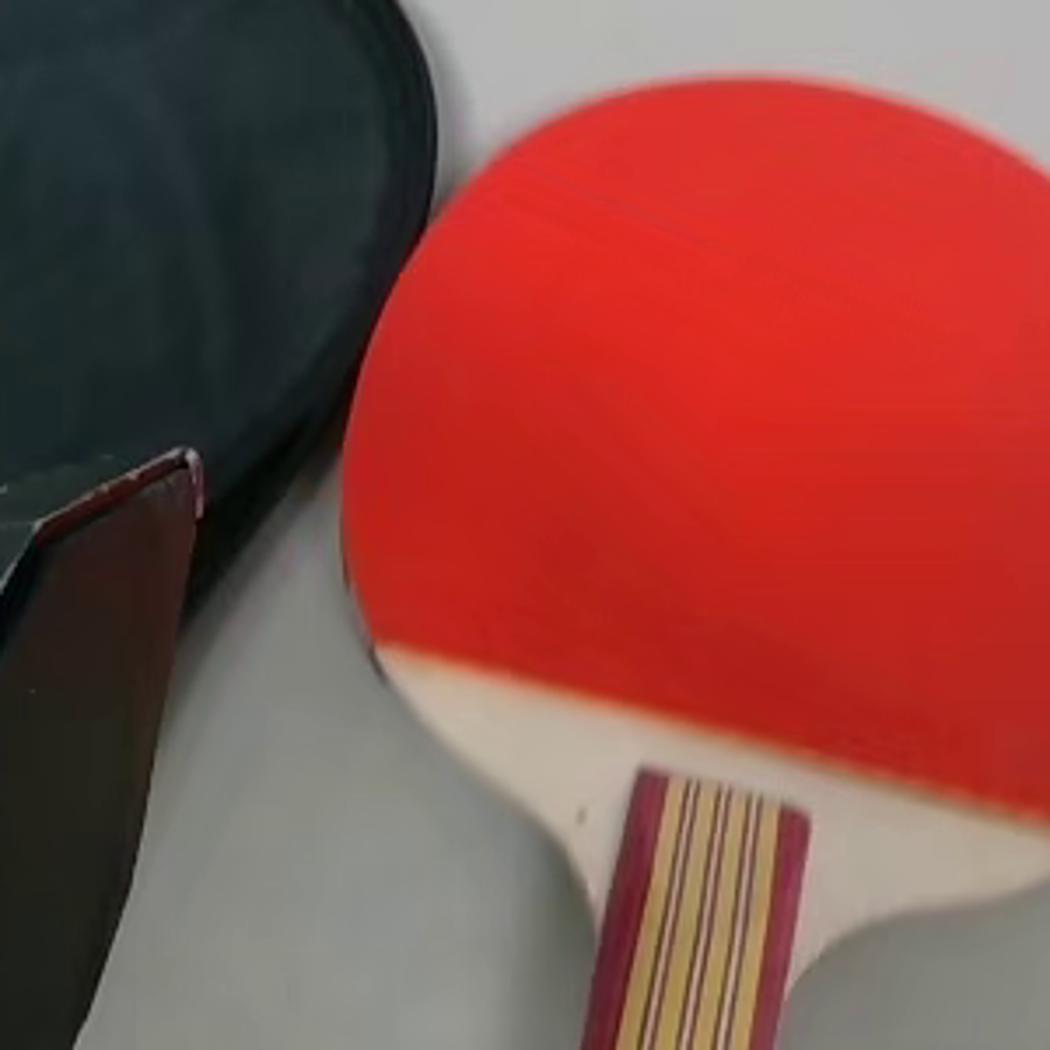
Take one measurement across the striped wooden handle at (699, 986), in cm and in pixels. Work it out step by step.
True size: about 2.4 cm
Endpoints: (597, 966), (779, 1002)
Size in pixels = sqrt((779 - 597)^2 + (1002 - 966)^2) = 186 px
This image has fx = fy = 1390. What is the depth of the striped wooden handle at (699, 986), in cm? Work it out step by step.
Distance = focal length * true size / size in pixels = 1390 * 2.4 / 186 = 17.9 cm
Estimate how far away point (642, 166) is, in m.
0.26
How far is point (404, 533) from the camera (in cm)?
21.8
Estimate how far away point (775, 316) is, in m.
0.24
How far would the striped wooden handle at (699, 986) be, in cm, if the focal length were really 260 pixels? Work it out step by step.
Distance = focal length * true size / size in pixels = 260 * 2.4 / 186 = 3.4 cm
